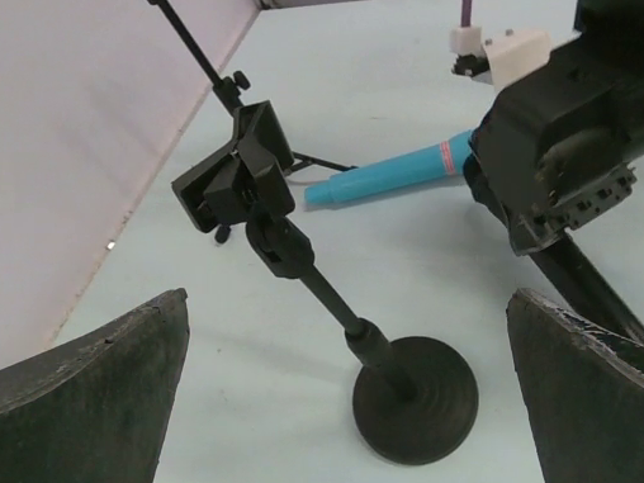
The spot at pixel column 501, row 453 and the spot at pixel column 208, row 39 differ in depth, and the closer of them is the spot at pixel column 501, row 453.
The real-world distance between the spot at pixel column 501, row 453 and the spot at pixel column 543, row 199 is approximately 24.3cm.
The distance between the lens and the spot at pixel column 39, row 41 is 67.0cm.
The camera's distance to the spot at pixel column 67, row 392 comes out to 8.9cm.
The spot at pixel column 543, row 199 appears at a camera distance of 27.1cm.
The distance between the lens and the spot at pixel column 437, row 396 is 45.2cm.
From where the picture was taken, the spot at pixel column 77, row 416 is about 9.2cm away.
